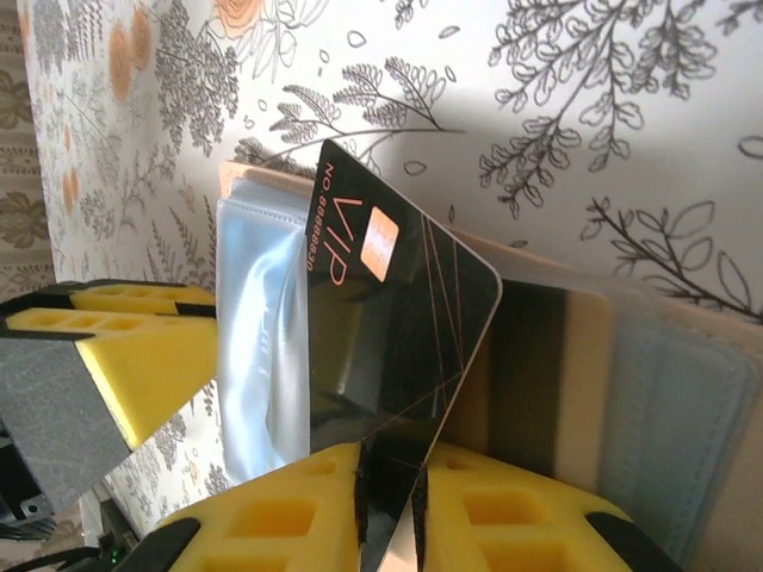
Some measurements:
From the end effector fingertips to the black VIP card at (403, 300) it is 4 cm.
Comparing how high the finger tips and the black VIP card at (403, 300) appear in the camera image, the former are lower.
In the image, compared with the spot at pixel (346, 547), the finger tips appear higher.
